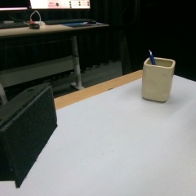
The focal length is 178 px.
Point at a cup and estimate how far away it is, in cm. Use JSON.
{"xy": [158, 78], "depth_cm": 47.5}
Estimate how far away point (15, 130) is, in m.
0.07
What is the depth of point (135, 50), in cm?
133.2
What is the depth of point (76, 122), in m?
0.42
